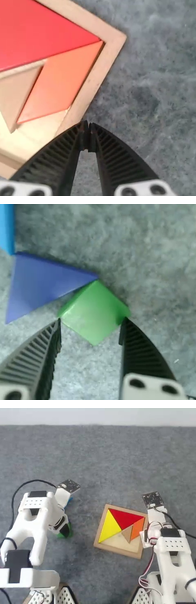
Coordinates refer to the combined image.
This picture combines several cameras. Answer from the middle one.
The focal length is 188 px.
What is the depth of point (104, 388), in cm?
16.5
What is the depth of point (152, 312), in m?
0.132
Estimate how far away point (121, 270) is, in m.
0.117
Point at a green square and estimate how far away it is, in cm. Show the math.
Position in the image: (94, 312)
Edge pixels: (75, 331), (113, 294)
Apparent span = sqrt((113 - 75)^2 + (331 - 294)^2) = 53 px
Physical span: about 3.4 cm
Distance from the camera = focal length * physical span / apparent span = 188 * 3.4 / 53 = 12.1 cm
